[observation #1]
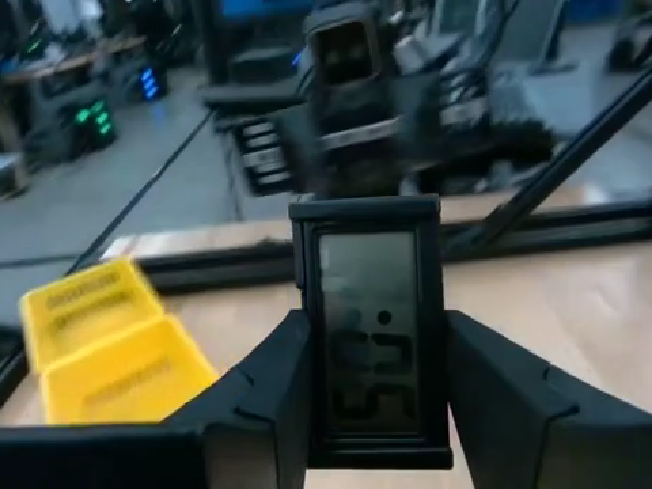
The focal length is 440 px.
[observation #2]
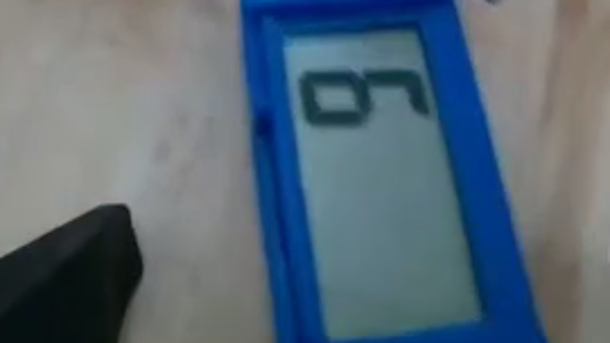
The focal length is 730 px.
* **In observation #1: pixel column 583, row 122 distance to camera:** 70 centimeters.
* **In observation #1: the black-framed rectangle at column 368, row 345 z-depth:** 10 centimeters.
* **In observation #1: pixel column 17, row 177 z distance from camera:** 367 centimeters.
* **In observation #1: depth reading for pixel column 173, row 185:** 335 centimeters.
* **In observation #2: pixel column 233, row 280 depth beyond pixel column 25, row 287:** 3 centimeters.
